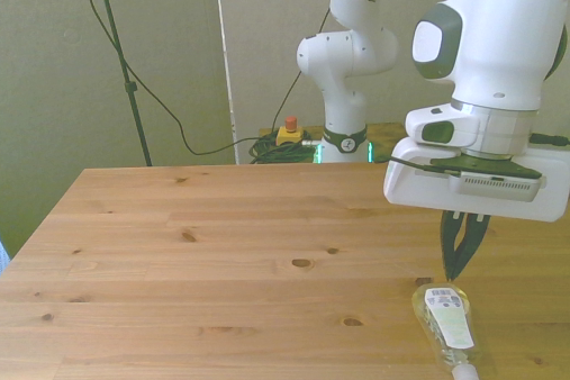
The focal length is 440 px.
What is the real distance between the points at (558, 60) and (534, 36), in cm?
13.4
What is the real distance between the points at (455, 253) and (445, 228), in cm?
3.2
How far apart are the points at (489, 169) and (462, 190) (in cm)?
3.6
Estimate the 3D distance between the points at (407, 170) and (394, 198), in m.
0.037
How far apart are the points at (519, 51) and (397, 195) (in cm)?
18.8
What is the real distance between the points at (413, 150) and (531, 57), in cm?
13.7
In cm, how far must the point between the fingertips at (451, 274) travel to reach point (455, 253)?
3.9
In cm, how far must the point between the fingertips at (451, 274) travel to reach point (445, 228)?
6.5
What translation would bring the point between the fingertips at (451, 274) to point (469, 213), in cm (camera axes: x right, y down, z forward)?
0.4, -7.9, -4.3
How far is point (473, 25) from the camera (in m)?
0.438
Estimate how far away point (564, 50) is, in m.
0.511
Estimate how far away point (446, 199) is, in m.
0.505
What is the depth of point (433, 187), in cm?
50.2
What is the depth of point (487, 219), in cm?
51.4
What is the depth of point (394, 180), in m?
0.503
